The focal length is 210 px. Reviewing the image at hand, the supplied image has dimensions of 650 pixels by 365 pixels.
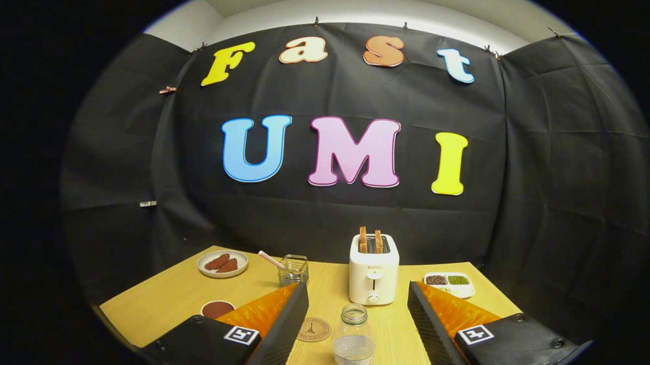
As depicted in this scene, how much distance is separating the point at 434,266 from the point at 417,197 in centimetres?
31.7

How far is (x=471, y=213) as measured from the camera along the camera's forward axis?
713 mm

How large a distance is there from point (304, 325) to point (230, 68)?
1.297 metres

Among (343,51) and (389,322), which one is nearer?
(389,322)

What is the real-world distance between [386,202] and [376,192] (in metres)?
0.059

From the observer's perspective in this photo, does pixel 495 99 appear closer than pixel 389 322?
No

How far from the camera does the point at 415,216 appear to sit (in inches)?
29.17

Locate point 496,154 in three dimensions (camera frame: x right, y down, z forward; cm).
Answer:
(75.6, -17.6, 69.7)

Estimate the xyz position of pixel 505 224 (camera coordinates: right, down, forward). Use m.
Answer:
(0.804, 0.203, 0.657)

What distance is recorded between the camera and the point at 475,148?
2.336 feet

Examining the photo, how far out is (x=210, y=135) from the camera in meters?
0.889

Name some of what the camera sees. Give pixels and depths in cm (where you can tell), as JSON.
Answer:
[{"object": "small dark dish", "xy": [216, 308], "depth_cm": 31.9}, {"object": "round brown coaster", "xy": [313, 329], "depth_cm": 34.3}, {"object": "small clear bottle", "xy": [353, 342]}, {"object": "white toaster", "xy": [374, 269], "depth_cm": 41.9}, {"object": "wooden table", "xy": [166, 295]}]

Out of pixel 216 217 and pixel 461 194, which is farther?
pixel 216 217

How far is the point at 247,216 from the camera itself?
860mm

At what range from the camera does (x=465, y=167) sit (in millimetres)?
718

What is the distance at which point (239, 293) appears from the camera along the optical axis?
1.634ft

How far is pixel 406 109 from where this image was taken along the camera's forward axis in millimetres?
751

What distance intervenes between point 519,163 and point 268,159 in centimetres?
110.8
